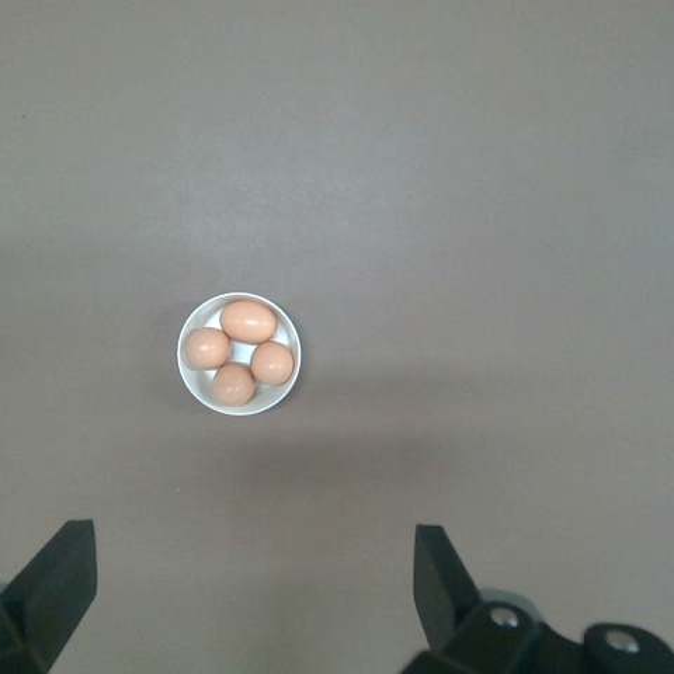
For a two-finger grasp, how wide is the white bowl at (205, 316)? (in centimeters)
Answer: 12.0
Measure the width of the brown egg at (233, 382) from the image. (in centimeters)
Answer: 4.1
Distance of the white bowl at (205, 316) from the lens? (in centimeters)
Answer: 54.0
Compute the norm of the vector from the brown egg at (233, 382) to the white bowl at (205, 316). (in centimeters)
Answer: 7.2
